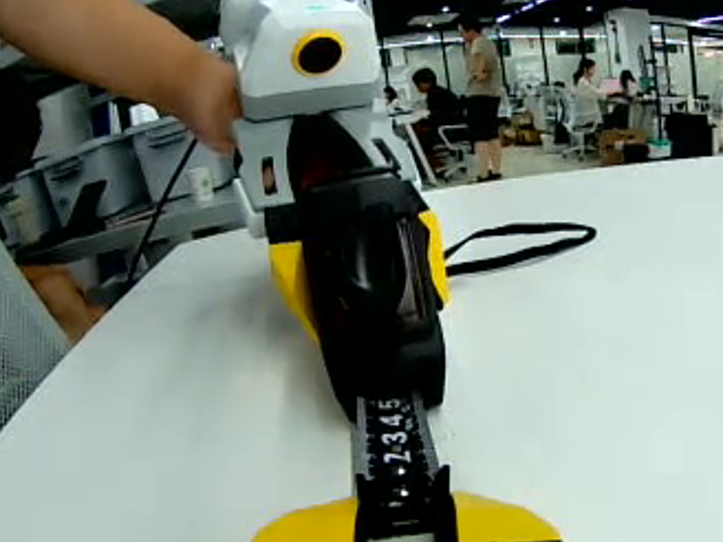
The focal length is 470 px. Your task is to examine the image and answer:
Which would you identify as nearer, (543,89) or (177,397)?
(177,397)

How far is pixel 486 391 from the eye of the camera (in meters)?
0.172

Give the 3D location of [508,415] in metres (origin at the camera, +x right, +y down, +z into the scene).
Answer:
(0.052, 0.052, 0.155)

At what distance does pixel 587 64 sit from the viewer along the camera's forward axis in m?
4.551

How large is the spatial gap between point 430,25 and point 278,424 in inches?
242.40

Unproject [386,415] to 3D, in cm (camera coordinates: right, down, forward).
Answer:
(0.8, 4.7, 14.8)

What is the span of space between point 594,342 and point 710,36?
681.2 cm

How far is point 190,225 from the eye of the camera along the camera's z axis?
1016 millimetres

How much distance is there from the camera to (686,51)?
4.479 m

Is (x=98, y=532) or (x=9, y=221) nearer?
(x=98, y=532)

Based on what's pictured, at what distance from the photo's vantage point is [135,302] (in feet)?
1.184

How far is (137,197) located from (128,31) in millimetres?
1145

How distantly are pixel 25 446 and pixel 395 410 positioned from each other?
189mm

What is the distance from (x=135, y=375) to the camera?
0.773ft

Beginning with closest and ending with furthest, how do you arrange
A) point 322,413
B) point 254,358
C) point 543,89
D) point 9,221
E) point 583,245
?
point 322,413 < point 254,358 < point 583,245 < point 9,221 < point 543,89

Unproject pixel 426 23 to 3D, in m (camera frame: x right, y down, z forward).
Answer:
(0.765, -3.178, 5.335)

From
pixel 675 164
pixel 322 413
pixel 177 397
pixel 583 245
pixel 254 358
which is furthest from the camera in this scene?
pixel 675 164

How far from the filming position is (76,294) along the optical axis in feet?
2.618

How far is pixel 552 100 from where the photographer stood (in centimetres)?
492.0

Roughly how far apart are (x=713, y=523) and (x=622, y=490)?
0.031 metres

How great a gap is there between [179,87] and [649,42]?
6386 mm

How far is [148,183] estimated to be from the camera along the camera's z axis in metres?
1.234

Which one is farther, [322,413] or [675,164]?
[675,164]
